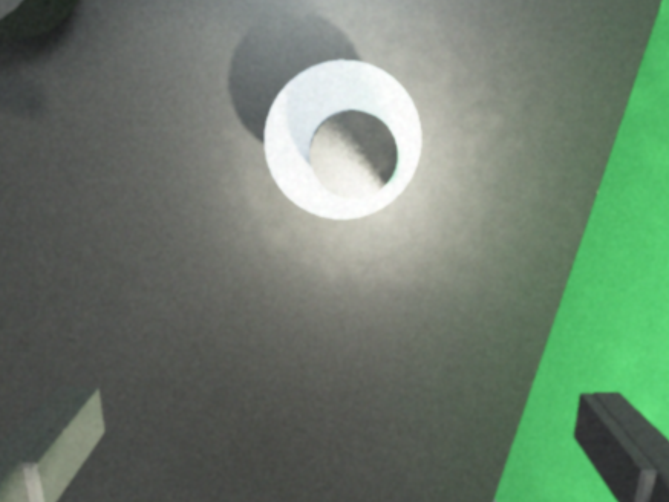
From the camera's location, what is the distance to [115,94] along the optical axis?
0.956 ft

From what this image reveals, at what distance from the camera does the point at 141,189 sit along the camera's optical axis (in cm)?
31.0

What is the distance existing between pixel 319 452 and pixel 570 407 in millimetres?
304

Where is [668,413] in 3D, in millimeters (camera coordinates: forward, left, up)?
(410, -269, -131)

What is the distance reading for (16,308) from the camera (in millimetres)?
328

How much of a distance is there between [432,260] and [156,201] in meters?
0.182

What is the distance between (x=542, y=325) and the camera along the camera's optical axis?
0.358m

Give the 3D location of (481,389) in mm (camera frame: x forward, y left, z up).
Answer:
(371, -107, -101)

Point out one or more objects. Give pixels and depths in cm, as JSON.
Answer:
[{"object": "bottle", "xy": [343, 140], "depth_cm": 16.5}]

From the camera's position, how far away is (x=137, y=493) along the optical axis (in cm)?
37.9

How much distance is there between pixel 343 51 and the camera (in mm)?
292

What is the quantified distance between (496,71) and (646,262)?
0.884 feet

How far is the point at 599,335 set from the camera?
1.661 ft

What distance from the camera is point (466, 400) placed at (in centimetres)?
37.3
